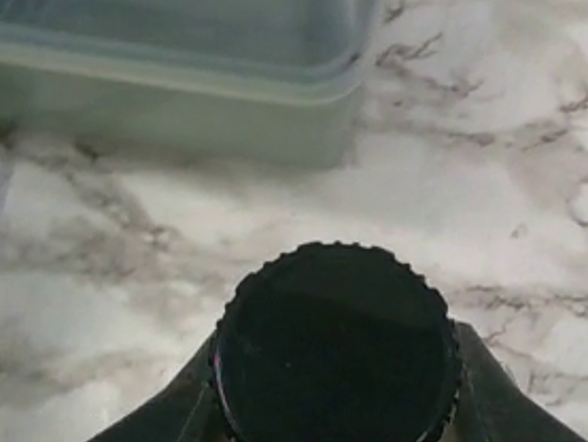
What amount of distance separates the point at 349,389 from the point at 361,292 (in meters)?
0.013

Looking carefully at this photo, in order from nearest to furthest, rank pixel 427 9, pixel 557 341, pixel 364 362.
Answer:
pixel 364 362 < pixel 557 341 < pixel 427 9

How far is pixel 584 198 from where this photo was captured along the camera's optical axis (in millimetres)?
378

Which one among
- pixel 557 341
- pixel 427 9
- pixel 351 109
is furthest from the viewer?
pixel 427 9

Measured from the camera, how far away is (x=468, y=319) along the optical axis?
0.367 metres

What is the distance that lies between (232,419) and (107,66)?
0.708 feet

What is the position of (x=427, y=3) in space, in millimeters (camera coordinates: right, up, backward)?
(68, 110, -419)

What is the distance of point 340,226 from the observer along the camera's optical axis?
387 millimetres

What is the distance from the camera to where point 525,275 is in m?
0.370

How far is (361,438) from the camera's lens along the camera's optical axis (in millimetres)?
101

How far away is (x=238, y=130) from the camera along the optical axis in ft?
1.145

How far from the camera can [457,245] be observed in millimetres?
378

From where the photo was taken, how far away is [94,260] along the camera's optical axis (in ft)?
1.294

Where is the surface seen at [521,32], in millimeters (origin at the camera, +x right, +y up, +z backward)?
(114, 94, -408)

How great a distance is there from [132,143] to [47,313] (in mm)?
88

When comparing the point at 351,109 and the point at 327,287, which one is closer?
the point at 327,287

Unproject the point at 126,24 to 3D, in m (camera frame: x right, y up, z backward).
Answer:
(-0.057, 0.067, -0.294)

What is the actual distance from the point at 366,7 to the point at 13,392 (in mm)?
228

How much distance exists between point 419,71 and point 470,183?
0.064 meters

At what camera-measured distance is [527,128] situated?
1.286 feet

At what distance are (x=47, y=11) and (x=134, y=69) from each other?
36mm

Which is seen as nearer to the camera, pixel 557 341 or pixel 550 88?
pixel 557 341

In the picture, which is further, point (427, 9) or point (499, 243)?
point (427, 9)
